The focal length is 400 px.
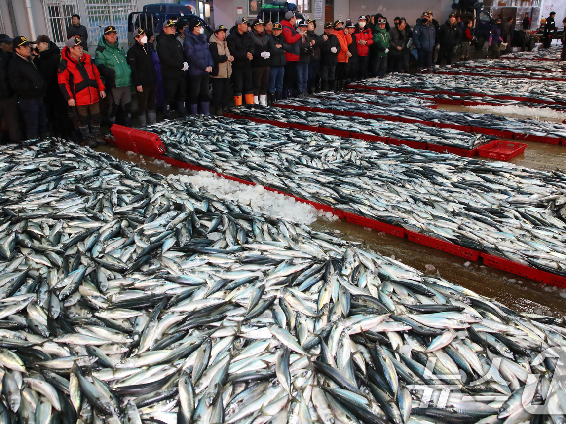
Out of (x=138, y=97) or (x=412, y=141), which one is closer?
(x=412, y=141)

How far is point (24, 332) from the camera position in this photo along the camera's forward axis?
243cm

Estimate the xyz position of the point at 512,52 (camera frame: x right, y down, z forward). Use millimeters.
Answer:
(13317, -9318, 23812)

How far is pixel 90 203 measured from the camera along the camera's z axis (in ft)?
13.6

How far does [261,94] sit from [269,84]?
1.41ft

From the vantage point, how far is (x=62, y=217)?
3.83 m

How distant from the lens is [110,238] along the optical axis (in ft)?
11.4

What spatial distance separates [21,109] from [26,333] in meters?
5.95

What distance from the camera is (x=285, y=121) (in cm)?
797

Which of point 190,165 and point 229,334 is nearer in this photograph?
point 229,334

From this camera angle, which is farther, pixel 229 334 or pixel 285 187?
pixel 285 187

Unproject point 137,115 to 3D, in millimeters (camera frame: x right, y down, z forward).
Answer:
(-3332, -2216, 8957)

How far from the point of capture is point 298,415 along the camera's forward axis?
1.97m

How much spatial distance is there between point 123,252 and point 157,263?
350 mm

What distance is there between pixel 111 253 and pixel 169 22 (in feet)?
21.5

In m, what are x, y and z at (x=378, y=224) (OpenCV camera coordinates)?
(1.01, 0.13, 4.29)

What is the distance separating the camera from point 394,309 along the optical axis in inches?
103

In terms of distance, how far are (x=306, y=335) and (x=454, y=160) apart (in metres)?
4.06

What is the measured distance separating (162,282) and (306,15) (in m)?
25.2

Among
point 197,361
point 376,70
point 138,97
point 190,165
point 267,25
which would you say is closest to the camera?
point 197,361

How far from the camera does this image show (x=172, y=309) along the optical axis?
2.55 meters

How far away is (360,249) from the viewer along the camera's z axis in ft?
11.5

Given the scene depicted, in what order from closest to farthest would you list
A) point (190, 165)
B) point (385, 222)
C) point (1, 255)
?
point (1, 255) → point (385, 222) → point (190, 165)
